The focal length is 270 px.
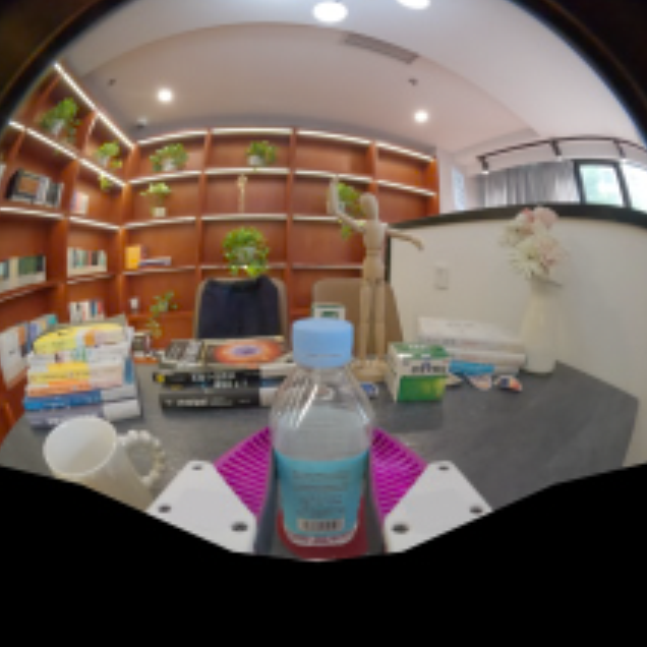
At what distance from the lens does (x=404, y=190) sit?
2456 millimetres

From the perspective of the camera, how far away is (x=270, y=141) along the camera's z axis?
2.11 m

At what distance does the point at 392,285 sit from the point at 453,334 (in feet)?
3.14

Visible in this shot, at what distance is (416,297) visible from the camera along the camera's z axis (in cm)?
116.6

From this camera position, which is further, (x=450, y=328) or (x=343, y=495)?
(x=450, y=328)

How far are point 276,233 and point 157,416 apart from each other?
2.24m

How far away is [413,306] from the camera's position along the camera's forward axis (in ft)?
3.94

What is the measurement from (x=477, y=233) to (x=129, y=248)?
2.71m

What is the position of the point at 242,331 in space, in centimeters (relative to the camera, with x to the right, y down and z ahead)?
(-30.0, 2.9, 95.9)

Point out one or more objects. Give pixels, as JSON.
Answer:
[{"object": "water bottle", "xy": [321, 444]}, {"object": "white cup", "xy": [86, 450]}]

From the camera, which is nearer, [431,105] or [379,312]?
[379,312]

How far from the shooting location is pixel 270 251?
7.678ft

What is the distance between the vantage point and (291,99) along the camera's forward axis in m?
1.68

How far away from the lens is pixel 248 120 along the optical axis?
6.296 ft

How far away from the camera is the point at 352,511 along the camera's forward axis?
5.02 inches

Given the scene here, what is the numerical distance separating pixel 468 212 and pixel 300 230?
181.1 cm

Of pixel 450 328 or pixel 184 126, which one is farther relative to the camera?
pixel 184 126

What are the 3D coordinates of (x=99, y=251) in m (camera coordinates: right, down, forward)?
(-2.051, -0.647, 1.699)
